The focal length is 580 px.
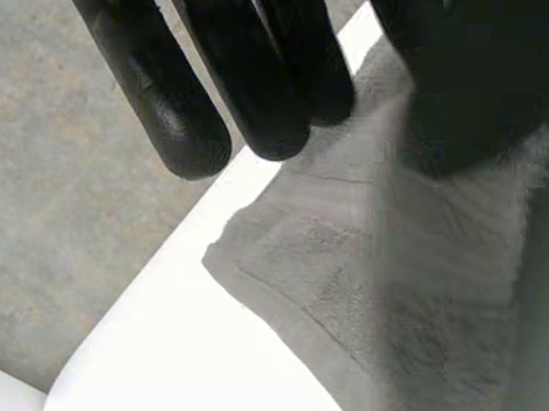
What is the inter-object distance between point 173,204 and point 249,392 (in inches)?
14.98

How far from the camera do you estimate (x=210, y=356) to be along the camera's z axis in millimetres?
405

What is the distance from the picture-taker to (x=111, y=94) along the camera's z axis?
2.104ft

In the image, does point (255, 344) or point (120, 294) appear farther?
point (120, 294)

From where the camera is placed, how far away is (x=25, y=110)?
62.8 cm

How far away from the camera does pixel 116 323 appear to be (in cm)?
63.3

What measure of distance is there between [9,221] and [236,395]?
0.411 m

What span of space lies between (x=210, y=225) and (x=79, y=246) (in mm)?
169

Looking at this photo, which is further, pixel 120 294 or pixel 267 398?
pixel 120 294

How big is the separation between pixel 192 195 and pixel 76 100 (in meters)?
0.160

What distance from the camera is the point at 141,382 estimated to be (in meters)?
0.474

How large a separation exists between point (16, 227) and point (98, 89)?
0.560 ft

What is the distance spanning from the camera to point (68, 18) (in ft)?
2.015

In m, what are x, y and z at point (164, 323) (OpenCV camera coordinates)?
(-0.092, 0.101, 0.517)

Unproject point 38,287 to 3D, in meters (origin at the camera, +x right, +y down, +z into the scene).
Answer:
(-0.255, 0.088, 0.672)

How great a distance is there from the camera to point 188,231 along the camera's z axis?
63.9 centimetres

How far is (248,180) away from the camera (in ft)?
1.956

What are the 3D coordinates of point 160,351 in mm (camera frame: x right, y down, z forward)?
(-90, 117, 487)

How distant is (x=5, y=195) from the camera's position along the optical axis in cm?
64.3

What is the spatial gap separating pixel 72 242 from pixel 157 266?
103 millimetres
